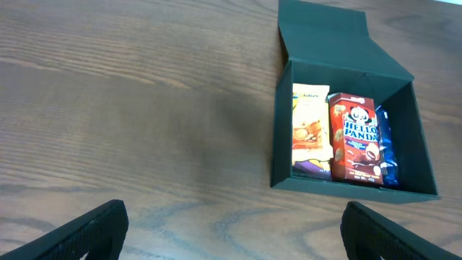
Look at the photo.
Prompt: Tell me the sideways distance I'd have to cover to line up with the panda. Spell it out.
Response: Right eight inches

